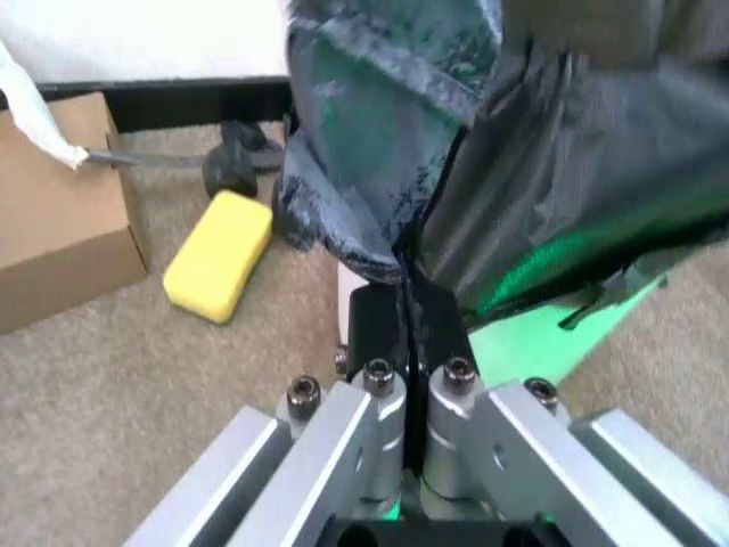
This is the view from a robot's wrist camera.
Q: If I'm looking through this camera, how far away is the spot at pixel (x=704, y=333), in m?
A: about 0.432 m
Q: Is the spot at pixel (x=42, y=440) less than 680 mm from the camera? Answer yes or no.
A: yes
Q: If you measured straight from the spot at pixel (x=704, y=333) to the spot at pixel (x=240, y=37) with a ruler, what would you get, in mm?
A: about 618 mm
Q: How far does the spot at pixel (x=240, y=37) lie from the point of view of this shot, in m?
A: about 0.456 m
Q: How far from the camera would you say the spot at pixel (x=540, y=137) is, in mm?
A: about 118 mm
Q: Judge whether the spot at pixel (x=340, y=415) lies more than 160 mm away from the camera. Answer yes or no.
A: no
